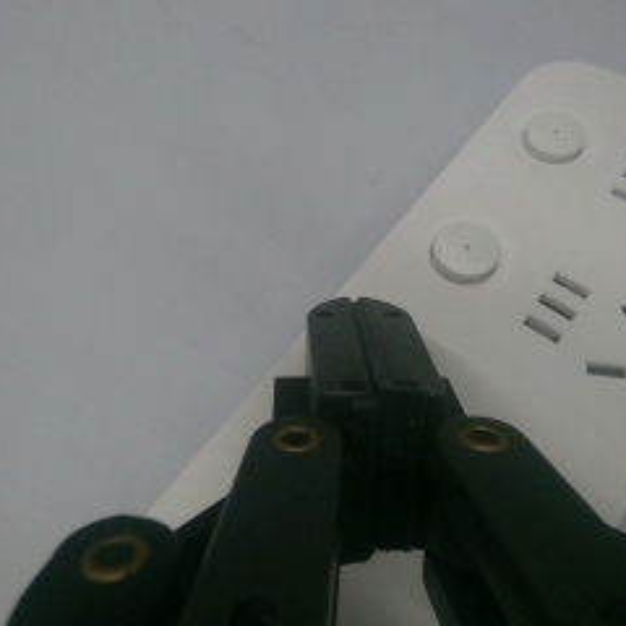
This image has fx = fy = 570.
For the round button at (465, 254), the stationary target, which direction must the power strip be moved horizontally in the image? Return JSON. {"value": "left"}
Quick check: is the round button too wide for fingers that open to 3 cm? Return JSON. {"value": false}
